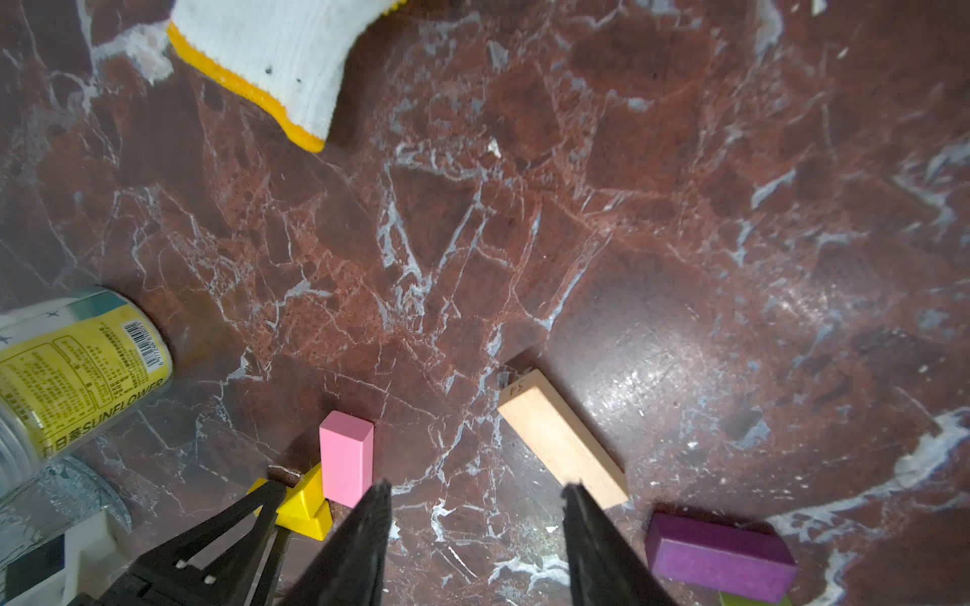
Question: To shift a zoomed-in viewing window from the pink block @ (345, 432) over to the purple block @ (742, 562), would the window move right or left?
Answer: right

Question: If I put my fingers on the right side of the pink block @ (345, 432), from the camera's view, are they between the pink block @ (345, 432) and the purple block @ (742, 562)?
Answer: yes

